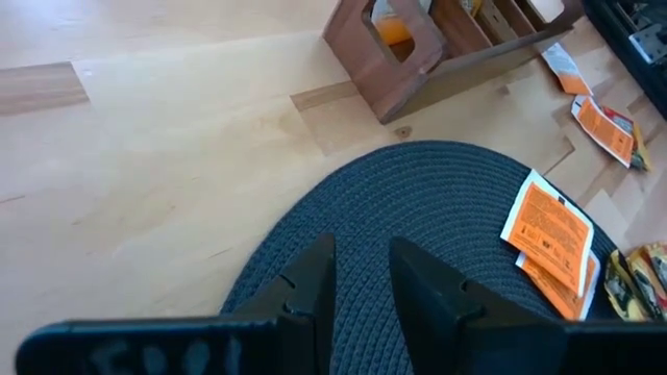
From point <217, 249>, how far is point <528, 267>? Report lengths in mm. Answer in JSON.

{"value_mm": 203}

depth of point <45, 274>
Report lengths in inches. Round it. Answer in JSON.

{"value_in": 5}

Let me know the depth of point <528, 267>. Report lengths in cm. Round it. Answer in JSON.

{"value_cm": 23}

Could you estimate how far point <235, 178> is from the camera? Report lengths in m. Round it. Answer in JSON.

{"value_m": 0.17}

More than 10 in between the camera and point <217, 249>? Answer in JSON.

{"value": false}

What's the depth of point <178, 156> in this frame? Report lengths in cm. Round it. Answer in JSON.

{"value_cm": 16}

